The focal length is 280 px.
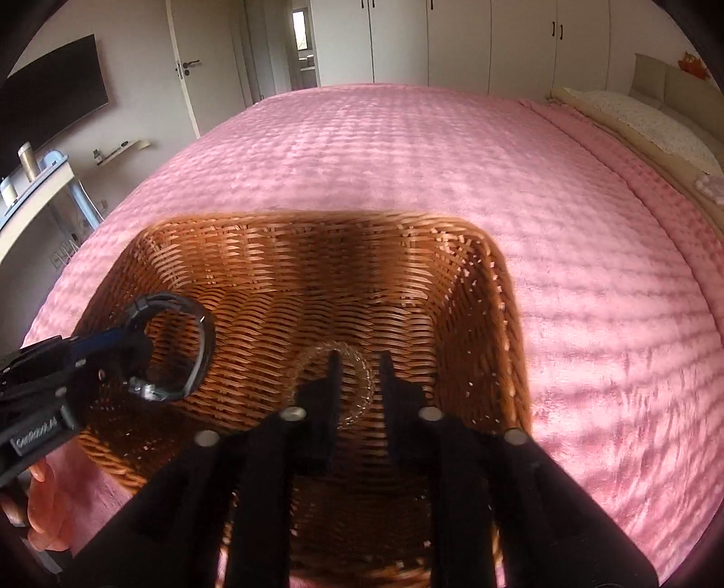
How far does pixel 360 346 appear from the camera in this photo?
0.174m

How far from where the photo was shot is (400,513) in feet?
0.354

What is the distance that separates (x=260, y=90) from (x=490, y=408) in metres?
4.085

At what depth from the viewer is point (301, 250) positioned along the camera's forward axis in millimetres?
192

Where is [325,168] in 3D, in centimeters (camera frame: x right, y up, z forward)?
(-5.0, 17.2, 35.4)

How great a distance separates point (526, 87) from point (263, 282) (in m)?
2.100

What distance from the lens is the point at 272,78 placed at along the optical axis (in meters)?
2.685

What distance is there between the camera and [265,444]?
0.066 meters

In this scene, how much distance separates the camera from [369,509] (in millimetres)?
111

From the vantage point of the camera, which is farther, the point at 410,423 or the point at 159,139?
the point at 159,139

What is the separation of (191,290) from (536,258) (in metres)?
0.318

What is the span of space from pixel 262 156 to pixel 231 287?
0.308 metres

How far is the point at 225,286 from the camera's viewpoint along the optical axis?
0.711 feet

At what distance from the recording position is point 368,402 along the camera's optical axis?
0.489 feet

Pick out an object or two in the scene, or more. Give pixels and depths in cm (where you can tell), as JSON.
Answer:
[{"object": "desk", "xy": [32, 190]}, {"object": "pink bedspread", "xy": [407, 149], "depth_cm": 38.7}]

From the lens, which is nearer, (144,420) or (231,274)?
(144,420)

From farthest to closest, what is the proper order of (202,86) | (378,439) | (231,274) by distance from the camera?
(202,86)
(231,274)
(378,439)

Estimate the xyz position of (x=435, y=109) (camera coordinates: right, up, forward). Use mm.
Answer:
(192, 475, 585)
